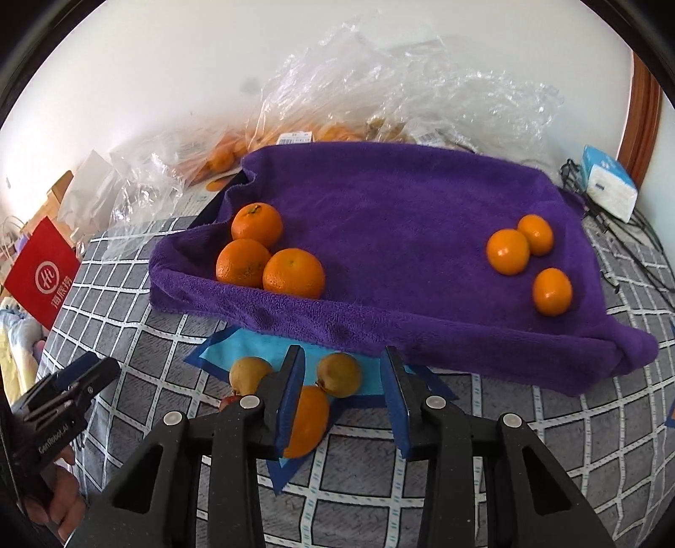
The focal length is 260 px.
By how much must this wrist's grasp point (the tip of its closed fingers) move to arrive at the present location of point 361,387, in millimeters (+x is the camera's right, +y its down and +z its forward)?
(9, 20, 9)

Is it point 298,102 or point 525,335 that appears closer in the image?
point 525,335

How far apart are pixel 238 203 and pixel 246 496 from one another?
0.789ft

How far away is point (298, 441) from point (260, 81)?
0.469 meters

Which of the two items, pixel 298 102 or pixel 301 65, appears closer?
pixel 301 65

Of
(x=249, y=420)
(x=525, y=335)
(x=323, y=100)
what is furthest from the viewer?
(x=323, y=100)

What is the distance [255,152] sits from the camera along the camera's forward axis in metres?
0.264

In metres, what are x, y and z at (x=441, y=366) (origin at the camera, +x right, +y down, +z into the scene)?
(0.056, 0.045, 0.135)

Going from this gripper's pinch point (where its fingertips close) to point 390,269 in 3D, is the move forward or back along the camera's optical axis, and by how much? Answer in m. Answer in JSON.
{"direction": "forward", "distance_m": 0.051}

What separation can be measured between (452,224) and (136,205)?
39.3cm

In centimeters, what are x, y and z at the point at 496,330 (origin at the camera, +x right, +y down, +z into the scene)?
(7.5, 2.1, 11.0)

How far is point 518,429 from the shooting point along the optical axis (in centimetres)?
5.8

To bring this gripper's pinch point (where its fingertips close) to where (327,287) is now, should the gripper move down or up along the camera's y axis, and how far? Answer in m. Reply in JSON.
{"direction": "up", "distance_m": 0.036}

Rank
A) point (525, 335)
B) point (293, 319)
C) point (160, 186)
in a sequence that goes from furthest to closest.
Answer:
point (160, 186)
point (293, 319)
point (525, 335)

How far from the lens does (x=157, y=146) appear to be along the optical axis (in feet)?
0.900

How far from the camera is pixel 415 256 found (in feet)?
0.605

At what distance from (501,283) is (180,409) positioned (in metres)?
0.236

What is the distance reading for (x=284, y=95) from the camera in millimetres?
291

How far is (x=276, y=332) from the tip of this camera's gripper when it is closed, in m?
0.051

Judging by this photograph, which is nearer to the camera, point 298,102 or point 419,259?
point 419,259

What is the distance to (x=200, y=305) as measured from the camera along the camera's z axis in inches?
6.50

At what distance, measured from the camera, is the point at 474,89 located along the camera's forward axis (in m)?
0.227

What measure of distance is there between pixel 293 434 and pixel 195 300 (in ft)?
0.379

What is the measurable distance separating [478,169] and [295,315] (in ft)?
0.756

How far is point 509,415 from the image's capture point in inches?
2.53

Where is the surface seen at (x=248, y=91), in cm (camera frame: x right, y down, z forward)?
(-15.7, -32.6, 32.3)

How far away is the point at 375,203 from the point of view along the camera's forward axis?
0.746 feet
